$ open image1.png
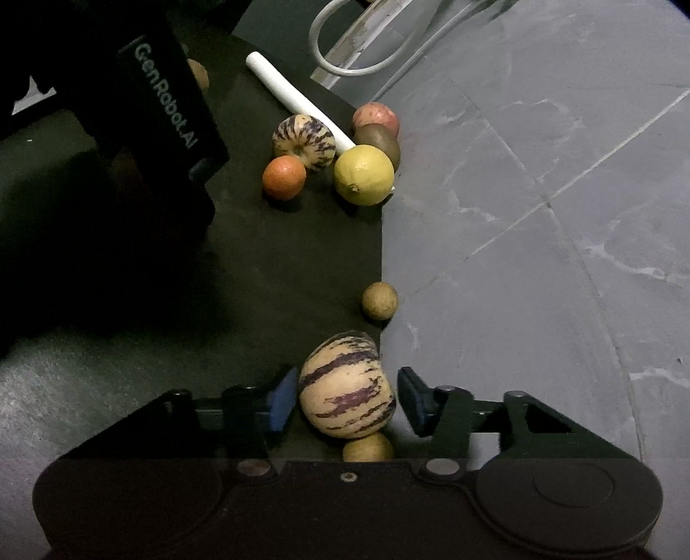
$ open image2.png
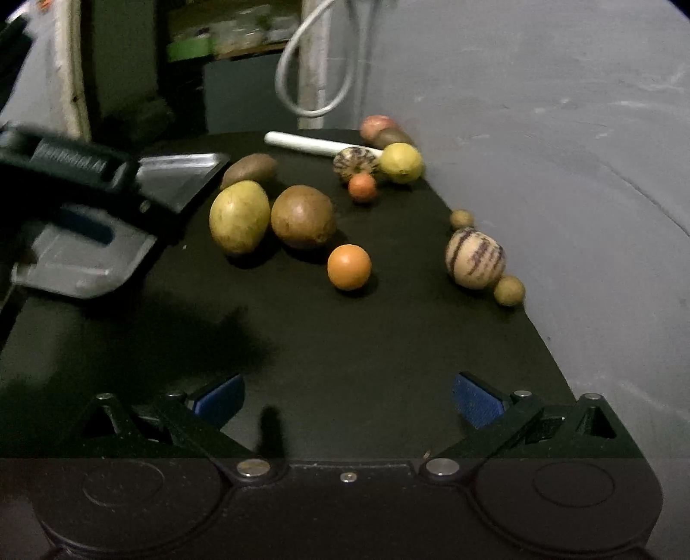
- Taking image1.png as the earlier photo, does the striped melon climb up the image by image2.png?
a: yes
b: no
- a
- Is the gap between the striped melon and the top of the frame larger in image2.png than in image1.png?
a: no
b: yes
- a
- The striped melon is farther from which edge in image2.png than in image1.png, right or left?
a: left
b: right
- a
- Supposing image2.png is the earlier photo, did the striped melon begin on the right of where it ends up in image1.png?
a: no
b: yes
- b
